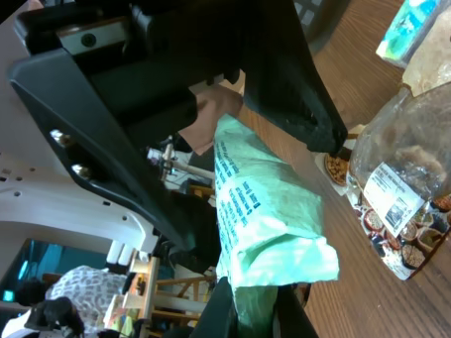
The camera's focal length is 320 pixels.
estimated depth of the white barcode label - 25 cm.
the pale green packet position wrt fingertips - 0 cm to the right; 3 cm up; 2 cm back.
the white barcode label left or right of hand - Right.
